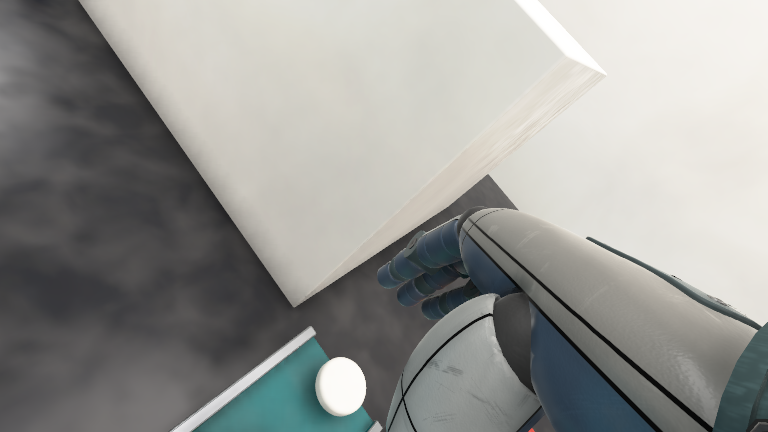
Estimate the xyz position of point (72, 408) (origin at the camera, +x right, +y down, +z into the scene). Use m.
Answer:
(-0.204, 0.126, 0.235)

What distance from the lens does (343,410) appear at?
0.28 metres

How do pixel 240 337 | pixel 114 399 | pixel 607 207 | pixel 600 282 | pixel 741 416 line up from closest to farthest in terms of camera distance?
1. pixel 741 416
2. pixel 600 282
3. pixel 114 399
4. pixel 240 337
5. pixel 607 207

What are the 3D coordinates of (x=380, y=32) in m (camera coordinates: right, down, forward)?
(-0.002, -0.118, 0.231)

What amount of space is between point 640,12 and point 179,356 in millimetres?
1423

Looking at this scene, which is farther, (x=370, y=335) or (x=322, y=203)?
(x=370, y=335)

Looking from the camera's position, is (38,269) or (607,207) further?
(607,207)

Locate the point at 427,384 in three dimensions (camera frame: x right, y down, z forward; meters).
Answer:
(0.010, 0.038, 0.081)

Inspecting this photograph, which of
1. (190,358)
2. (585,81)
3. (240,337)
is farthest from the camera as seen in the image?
(585,81)

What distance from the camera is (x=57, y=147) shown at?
1.054 ft

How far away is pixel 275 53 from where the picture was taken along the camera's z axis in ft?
0.93

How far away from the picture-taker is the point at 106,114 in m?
0.37

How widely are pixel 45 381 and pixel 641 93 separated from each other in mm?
1455

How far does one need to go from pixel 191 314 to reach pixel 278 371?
0.301 ft

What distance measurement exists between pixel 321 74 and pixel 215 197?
20.3cm

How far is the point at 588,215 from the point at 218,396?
137.5 cm

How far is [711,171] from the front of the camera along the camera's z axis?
1.09 meters

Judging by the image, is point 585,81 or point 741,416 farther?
point 585,81

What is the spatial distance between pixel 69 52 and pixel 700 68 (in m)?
1.44

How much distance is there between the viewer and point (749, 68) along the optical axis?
99.0cm

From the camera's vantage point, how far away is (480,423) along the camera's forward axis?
0.07 meters

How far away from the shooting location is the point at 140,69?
1.306 ft

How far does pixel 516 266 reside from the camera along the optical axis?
86 mm
